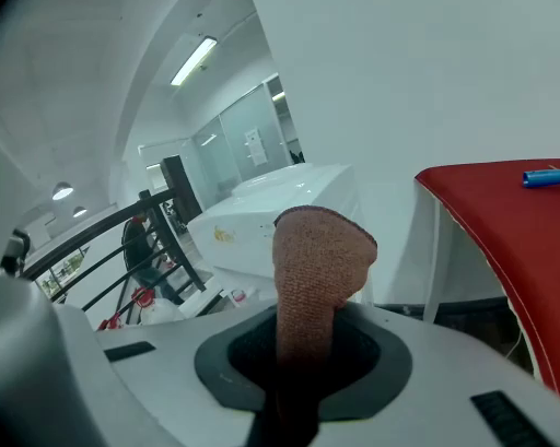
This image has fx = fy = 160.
In camera coordinates, point column 194, row 291 has a depth of one hundred sixty-one centimetres.
In camera coordinates, the dispenser at column 270, row 215 has a depth of eighteen centimetres.
In camera coordinates, the cloth at column 324, row 253 has a depth of eight centimetres.
In camera coordinates, point column 421, row 207 has a depth of forty-three centimetres.
In camera coordinates, point column 179, row 141 has a depth of three hundred fifty-two centimetres.
